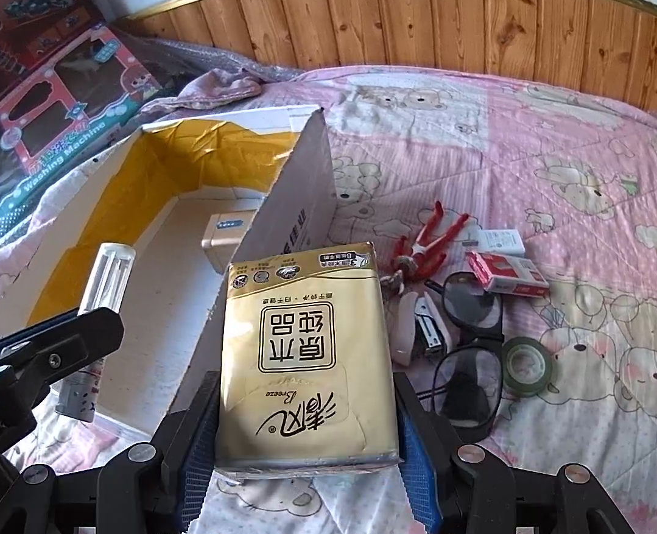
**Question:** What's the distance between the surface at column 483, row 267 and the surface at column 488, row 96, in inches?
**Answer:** 16.5in

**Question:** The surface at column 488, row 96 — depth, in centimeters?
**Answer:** 54.6cm

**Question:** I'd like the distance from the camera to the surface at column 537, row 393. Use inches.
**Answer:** 9.5in

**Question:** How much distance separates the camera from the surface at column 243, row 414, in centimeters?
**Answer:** 9.8cm

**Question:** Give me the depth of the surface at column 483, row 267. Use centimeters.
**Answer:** 28.3cm

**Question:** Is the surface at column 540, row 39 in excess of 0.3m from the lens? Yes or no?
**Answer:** Yes

